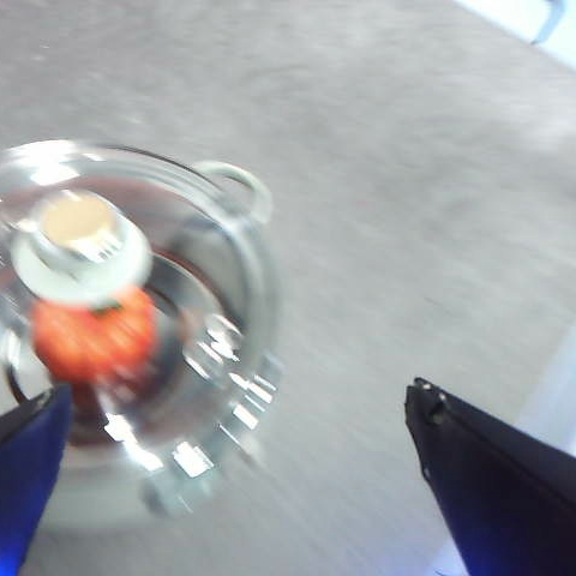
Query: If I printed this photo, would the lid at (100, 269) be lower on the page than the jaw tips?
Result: No.
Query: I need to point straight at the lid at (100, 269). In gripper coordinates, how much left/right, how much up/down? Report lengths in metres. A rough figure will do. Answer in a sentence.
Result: The alignment correction needed for the lid at (100, 269) in the gripper frame is 0.07 m left and 0.02 m down.
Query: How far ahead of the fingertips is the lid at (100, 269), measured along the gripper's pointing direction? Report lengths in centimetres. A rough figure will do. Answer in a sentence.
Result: The axial distance from the jaws to the lid at (100, 269) is 16 cm.
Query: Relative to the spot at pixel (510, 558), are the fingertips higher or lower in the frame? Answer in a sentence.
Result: The fingertips are higher in the frame.
